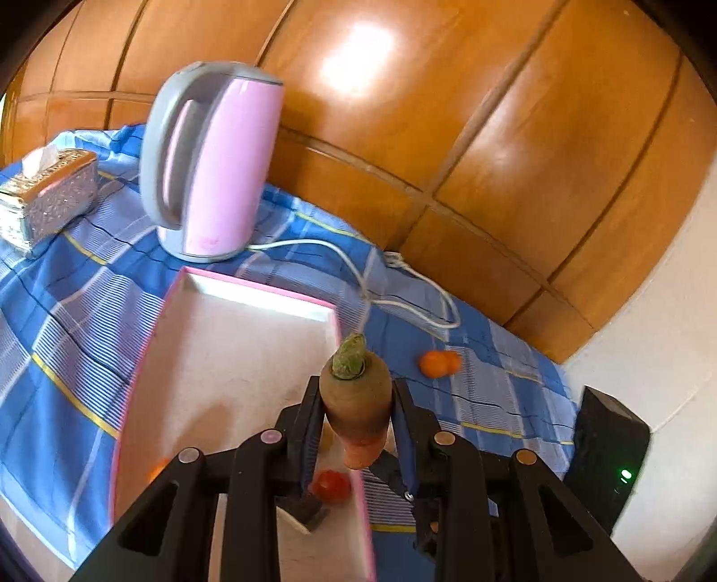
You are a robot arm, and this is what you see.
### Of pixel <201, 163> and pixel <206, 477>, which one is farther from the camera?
Pixel <201, 163>.

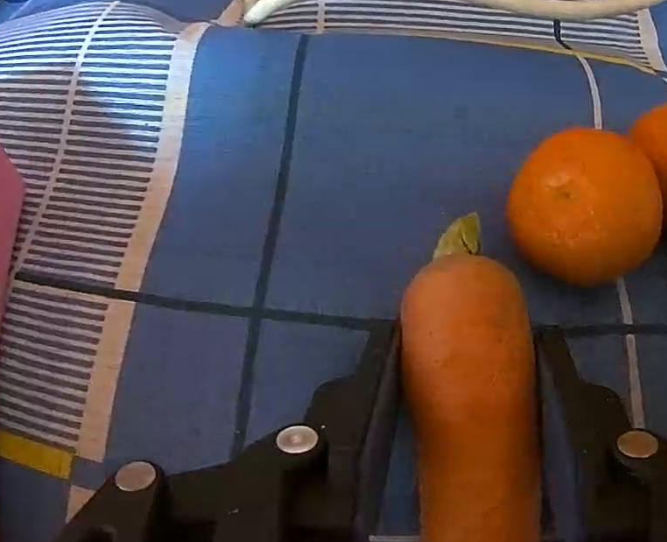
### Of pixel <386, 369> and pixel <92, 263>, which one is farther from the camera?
Pixel <92, 263>.

